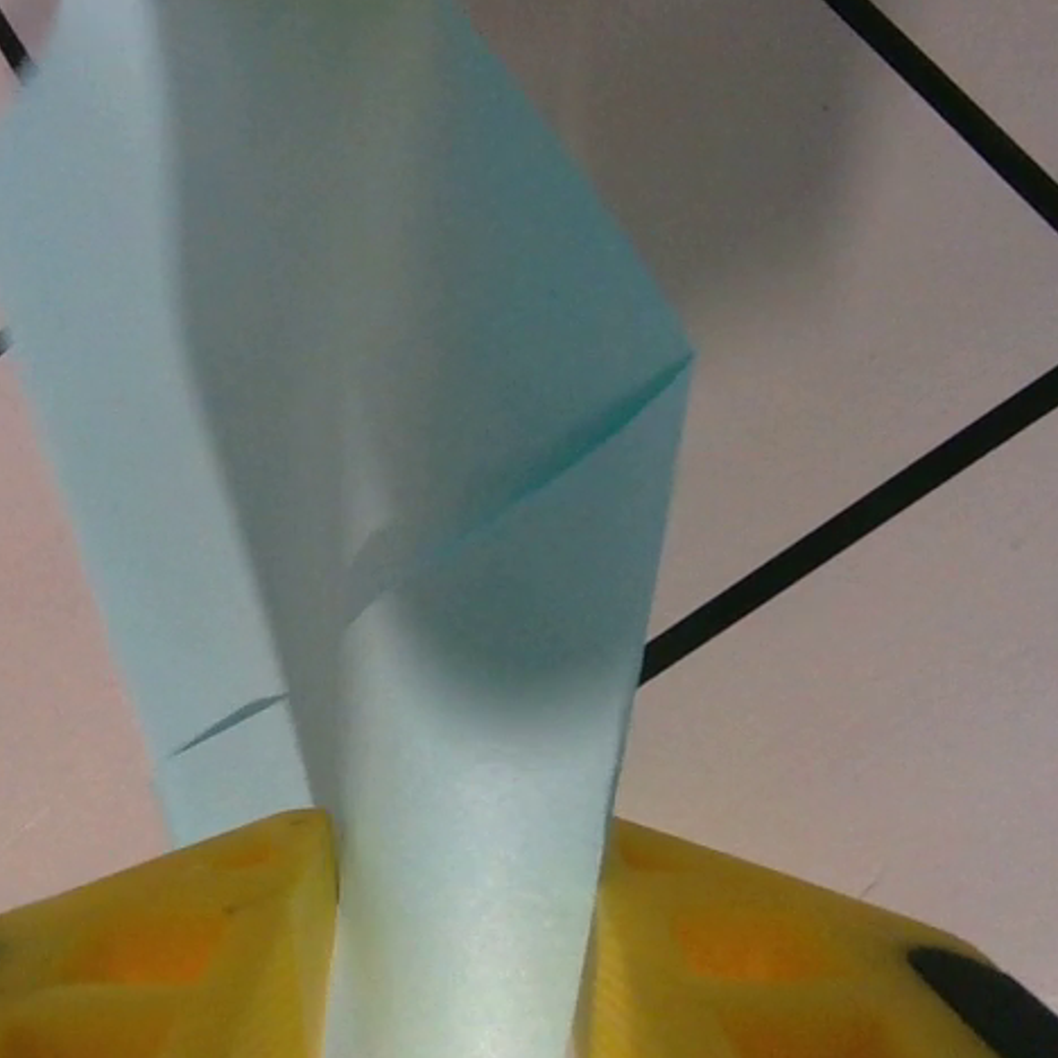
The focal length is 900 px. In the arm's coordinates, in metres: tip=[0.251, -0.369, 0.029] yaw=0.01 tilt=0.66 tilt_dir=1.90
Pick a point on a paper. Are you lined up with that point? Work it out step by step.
Paper: at (301, 254)
Going straight down, the gripper lands at: (456, 844)
Gap right in the image ~ -0.023 m
Gap up in the image ~ 0.076 m
Image right, in the arm's axes = (cos(yaw), sin(yaw)) = (cos(0.01), sin(0.01)) = (1.000, 0.010)
Image up, in the arm's axes = (-sin(yaw), cos(yaw)) = (-0.010, 1.000)
Move = gap right * image right + gap up * image up = -0.023 * (1.000, 0.010) + 0.076 * (-0.010, 1.000) = (-0.024, 0.076) m
Goal = tip + move = (0.251, -0.369) + (-0.024, 0.076) = (0.227, -0.293) m
Distance to move = sqrt((-0.024)**2 + 0.076**2) = 0.080 m
Lined up (within 0.02 m)? 0.080 >= 0.02, so no
